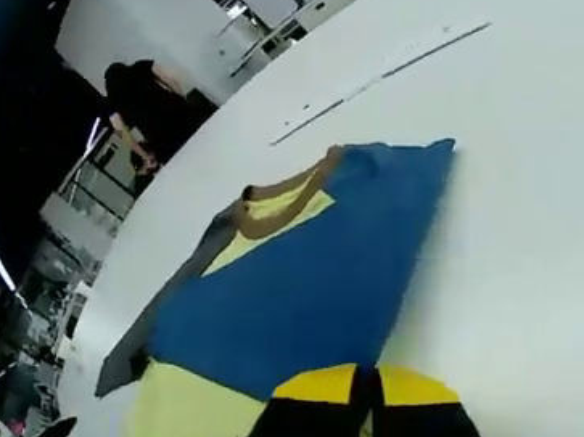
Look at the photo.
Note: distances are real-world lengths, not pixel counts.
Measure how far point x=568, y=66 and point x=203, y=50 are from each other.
277.0cm.
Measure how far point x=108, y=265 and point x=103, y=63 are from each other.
216.7cm.
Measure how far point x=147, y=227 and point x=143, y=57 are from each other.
209.9cm.
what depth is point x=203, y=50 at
243.8cm.
